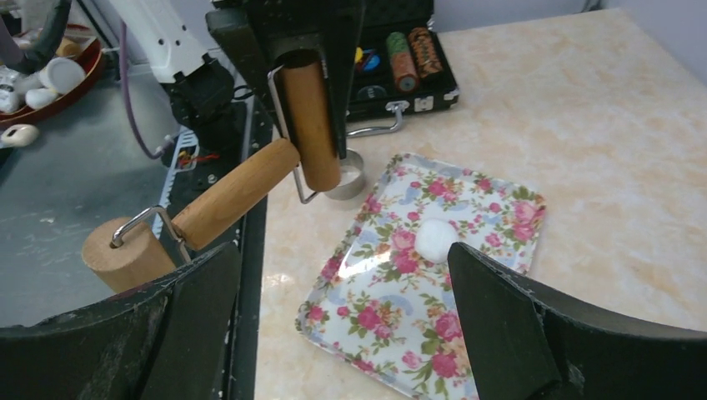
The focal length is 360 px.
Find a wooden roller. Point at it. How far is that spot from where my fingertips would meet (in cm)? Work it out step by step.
Where the fingertips would meet: pixel (344, 252), depth ~ 14.9 cm
Wooden roller: pixel (300, 72), depth ~ 21.9 cm
Ahead = object depth - fingertip depth = 21.9 - 14.9 = 7.0 cm
Right of the fingertips ~ -2.8 cm
Down from the fingertips ~ -9.9 cm
Total distance = sqrt(ahead**2 + right**2 + down**2) = sqrt(7.0**2 + (-2.8)**2 + (-9.9)**2) = 12.4 cm
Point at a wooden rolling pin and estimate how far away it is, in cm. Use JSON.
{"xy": [131, 264], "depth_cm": 16.0}
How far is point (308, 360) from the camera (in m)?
0.39
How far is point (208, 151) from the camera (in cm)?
58.1
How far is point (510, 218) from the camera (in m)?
0.46
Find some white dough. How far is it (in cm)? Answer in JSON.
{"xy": [438, 235], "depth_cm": 43.0}
